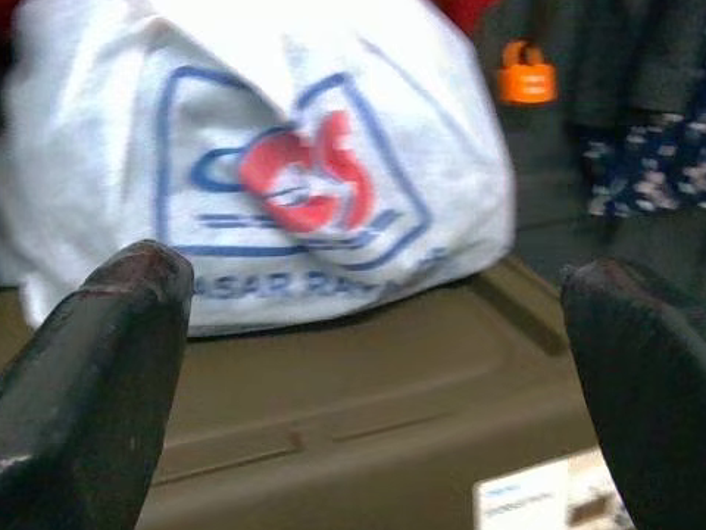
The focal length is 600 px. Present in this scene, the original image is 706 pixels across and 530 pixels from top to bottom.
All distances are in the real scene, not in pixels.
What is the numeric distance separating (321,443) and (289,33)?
190 millimetres

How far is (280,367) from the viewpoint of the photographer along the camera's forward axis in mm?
304

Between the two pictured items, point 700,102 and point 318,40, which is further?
point 700,102

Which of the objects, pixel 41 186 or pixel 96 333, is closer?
pixel 96 333

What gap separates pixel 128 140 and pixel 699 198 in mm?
943

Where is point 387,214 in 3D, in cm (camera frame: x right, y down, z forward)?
(1.8, -2.7, 31.4)

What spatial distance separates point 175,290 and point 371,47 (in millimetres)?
263

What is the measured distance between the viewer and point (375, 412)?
0.904 ft

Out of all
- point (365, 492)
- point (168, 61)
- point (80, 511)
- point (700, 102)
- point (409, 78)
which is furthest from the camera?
point (700, 102)

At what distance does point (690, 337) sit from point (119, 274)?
7.2 centimetres

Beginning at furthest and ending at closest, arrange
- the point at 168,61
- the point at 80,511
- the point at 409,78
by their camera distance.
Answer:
the point at 409,78 > the point at 168,61 > the point at 80,511

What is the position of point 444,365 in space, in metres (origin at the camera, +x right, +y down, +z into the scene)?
(0.048, 0.053, 0.315)

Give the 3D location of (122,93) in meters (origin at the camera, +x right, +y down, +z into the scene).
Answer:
(-0.111, -0.082, 0.278)

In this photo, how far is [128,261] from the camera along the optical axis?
0.275ft

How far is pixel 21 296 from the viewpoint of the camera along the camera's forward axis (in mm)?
338

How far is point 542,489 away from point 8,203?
300mm

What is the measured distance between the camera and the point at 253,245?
11.72 inches

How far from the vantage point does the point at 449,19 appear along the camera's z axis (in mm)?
433

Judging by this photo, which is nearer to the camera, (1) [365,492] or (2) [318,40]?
(1) [365,492]

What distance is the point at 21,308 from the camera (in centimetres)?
33.1

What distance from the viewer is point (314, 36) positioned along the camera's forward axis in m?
0.293

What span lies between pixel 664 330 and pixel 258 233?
0.783 feet

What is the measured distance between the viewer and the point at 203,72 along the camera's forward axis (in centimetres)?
27.7
